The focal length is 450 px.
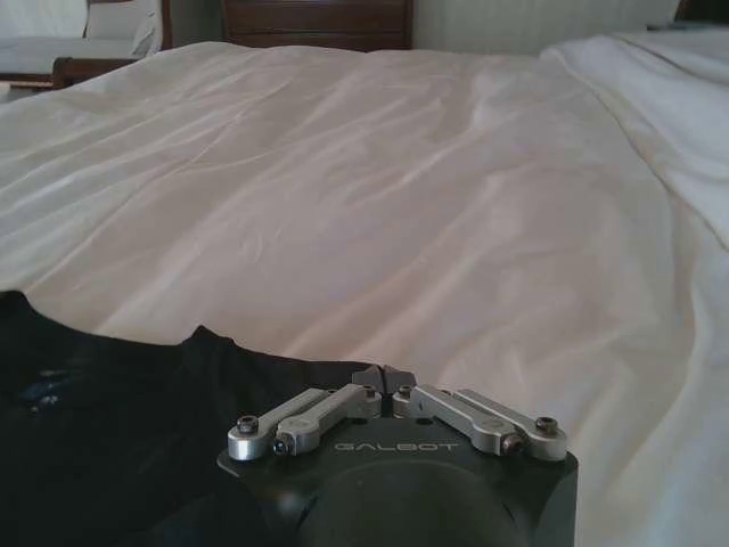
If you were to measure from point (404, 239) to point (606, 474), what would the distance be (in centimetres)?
26.0

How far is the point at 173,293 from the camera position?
364mm

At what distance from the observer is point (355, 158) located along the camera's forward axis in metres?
0.586

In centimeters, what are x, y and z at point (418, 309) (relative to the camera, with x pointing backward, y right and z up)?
(-35.4, 4.6, -2.5)

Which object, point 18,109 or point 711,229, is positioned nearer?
point 711,229

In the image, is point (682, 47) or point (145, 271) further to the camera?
point (682, 47)

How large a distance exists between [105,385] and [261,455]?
0.217 m

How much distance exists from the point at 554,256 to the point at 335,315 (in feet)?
0.669

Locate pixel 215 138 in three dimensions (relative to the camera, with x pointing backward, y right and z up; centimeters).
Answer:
(-64.8, -21.0, 20.2)

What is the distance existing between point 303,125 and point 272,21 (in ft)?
7.696

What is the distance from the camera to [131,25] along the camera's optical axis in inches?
121.47

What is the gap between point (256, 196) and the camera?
502 mm

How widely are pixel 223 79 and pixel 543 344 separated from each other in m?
0.917

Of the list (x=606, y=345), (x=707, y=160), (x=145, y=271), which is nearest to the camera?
(x=606, y=345)

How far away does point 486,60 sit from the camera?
1152mm

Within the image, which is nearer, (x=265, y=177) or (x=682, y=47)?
(x=265, y=177)

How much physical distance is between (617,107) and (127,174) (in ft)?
2.571

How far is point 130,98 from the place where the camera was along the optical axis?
899 mm

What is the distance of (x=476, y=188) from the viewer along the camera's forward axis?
509 mm

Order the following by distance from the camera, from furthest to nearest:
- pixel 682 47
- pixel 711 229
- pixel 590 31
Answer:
pixel 590 31
pixel 682 47
pixel 711 229

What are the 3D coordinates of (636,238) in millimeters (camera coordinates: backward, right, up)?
(-425, 265, 37)

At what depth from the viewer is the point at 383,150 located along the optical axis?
1.994 feet

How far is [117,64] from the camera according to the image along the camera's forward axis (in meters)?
1.447
